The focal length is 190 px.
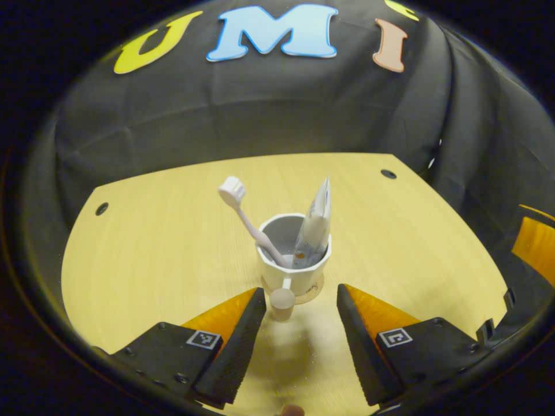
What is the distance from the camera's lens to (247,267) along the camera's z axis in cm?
29.3

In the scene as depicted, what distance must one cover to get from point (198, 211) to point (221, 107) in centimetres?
39.5

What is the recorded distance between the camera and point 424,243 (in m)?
0.311

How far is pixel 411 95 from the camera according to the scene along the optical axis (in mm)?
411

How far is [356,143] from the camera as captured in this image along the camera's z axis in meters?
0.649

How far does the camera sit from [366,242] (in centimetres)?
32.8

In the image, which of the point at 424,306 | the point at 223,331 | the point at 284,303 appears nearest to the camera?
the point at 223,331

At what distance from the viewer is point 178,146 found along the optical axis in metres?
0.569

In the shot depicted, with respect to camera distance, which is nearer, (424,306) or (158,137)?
(424,306)

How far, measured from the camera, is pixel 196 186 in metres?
0.481

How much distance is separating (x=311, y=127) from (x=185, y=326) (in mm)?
676

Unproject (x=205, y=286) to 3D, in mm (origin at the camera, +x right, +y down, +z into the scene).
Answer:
(-121, 143, 262)

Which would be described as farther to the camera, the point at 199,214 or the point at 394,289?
the point at 199,214

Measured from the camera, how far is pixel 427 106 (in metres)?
0.401

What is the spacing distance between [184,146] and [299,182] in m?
0.444

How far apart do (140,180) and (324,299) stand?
2.277 feet

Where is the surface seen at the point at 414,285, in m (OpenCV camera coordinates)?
(0.250, 0.163, 0.243)

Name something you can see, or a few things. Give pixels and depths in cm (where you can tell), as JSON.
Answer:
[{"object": "grey-white toothpaste tube", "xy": [315, 229]}, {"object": "round pale coaster", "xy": [313, 294], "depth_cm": 24.6}, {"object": "white long-handled toothbrush", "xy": [244, 216]}, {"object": "light wooden table", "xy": [156, 254], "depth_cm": 31.1}, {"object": "white faceted ceramic cup", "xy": [295, 262]}]
